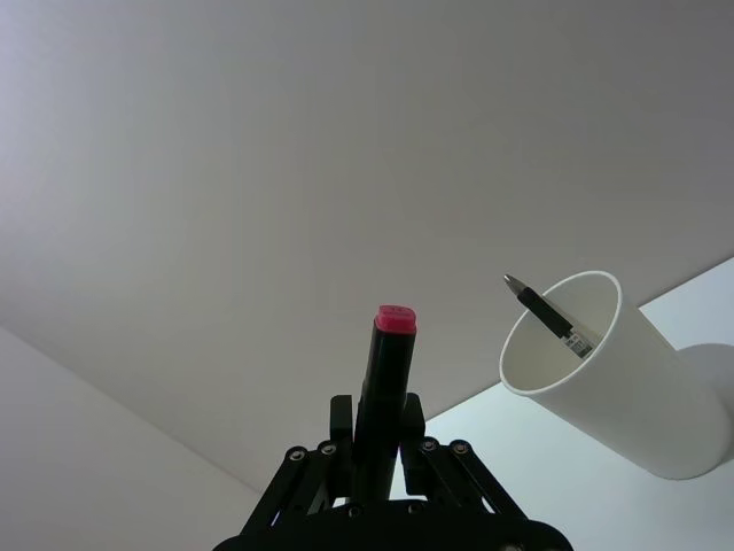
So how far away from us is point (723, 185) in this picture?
Estimated at 31.8 centimetres.

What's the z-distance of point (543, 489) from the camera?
Roughly 35.3 centimetres from the viewpoint.

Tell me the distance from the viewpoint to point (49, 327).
The depth is 74.4 centimetres.

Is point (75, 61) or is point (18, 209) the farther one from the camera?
Point (18, 209) is deeper.

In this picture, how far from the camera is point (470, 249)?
About 41.4 centimetres.

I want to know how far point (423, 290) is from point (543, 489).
I'd say 20.3 centimetres.

